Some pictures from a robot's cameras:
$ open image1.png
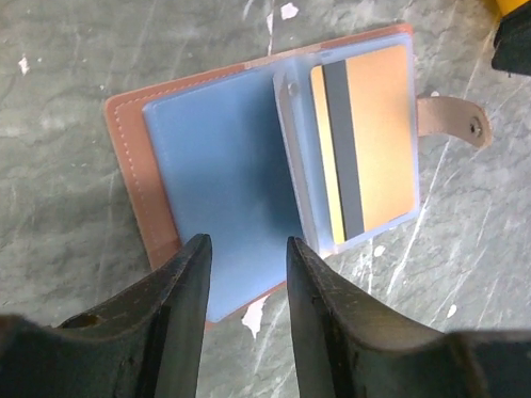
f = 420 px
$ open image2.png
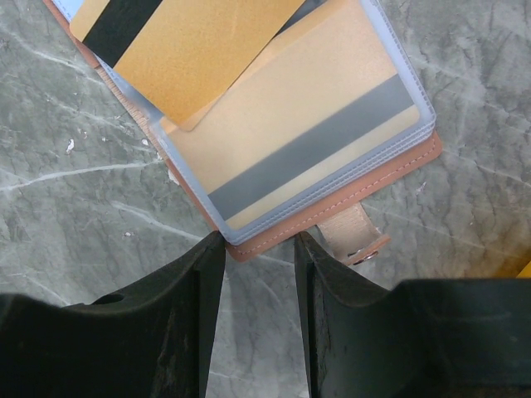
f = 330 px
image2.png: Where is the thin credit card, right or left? left
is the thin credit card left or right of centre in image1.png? right
